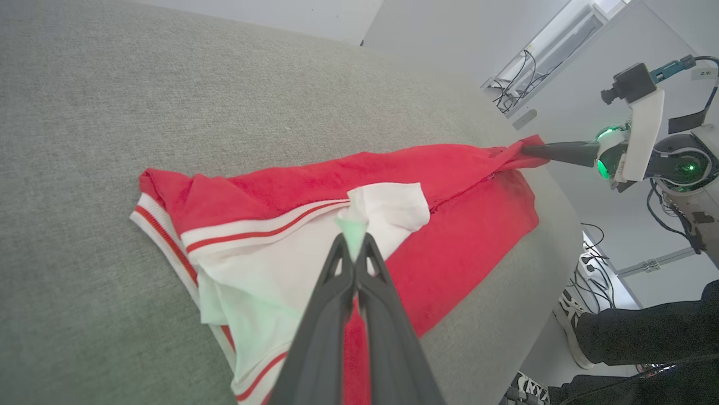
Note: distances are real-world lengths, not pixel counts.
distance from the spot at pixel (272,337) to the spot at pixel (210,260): 2.0 inches
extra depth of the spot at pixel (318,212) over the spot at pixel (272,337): 2.2 inches
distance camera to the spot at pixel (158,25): 9.5 inches
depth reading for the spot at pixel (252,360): 5.2 inches
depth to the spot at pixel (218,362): 5.4 inches
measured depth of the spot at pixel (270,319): 5.5 inches
